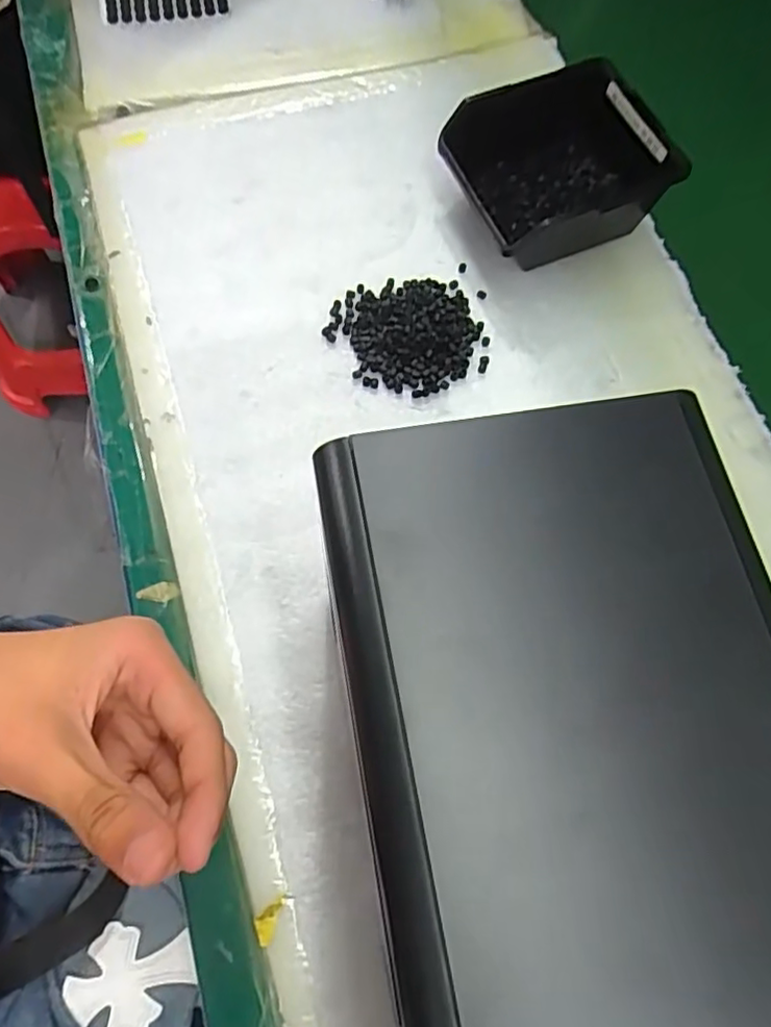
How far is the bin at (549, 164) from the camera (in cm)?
45.2
